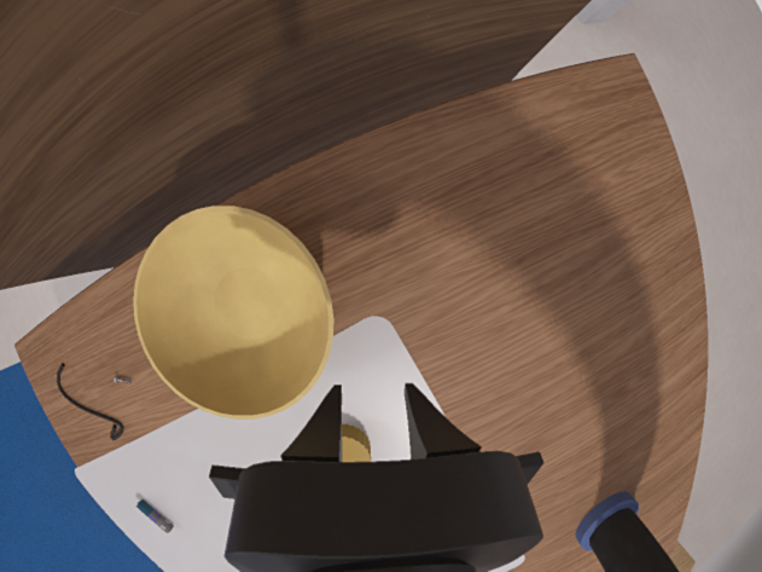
Operator: Quick check: fingertips to the spot at pixel (387, 203), along the approach axis, how far? Give it in inches.
Robot: Something like 5.4 in.
Operator: Is the gripper to the left of the bowl @ (233, 312) in the image? (yes/no)
Robot: no
Operator: Say whether the battery @ (155, 515) is less than 30 in from the pincer tips. (yes/no)
Robot: yes
Operator: What move in the gripper's own frame would carry the fingertips to the spot at pixel (554, 93)? Give it in inches.
Robot: Move the gripper 6.4 in to the right, 5.3 in up and 6.6 in forward.
Operator: gripper pushed 9.7 in where it points... still short of the bowl @ (233, 312)? (yes/no)
Robot: no
Operator: Before grasping the spot at pixel (387, 203), what lateral and vertical alignment move is needed? Give it in inches.
Robot: Approximately 0.7 in to the right and 1.5 in up.
